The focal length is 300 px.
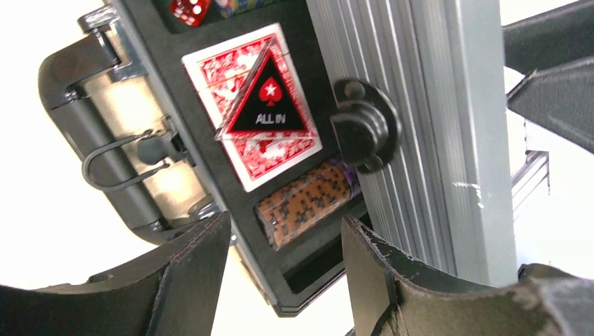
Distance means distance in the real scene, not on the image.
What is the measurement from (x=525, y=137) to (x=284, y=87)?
1.869 ft

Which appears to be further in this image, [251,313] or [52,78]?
[251,313]

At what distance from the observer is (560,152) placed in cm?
55.1

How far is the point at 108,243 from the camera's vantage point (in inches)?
8.47

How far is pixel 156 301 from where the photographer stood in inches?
2.81

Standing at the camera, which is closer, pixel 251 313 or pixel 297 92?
pixel 297 92

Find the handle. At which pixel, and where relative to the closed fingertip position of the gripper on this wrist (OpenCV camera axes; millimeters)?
[76, 120], offset (-125, -53, 28)

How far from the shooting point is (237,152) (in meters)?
0.19

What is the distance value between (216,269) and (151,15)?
136 millimetres

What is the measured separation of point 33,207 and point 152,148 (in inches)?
3.29

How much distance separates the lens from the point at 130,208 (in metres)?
0.20

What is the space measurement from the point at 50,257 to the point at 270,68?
0.19 m

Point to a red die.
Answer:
(187,9)

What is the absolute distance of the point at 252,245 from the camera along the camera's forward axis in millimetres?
217

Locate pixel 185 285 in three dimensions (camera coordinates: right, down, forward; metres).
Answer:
(-0.034, 0.035, 0.090)

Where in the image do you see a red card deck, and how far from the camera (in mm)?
(269, 157), 204 mm

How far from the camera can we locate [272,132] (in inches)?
7.75

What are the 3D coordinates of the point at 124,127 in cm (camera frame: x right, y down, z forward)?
(-12.2, -2.9, 20.7)

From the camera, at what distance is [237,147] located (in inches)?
7.53

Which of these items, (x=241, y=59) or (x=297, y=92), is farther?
(x=297, y=92)
